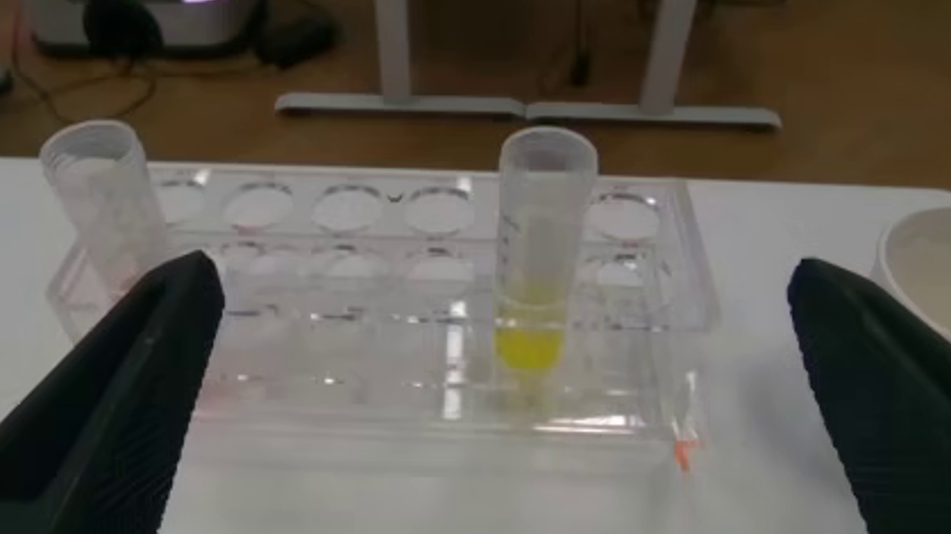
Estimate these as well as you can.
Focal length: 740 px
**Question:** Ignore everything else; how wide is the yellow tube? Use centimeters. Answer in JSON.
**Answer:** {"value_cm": 2.6}

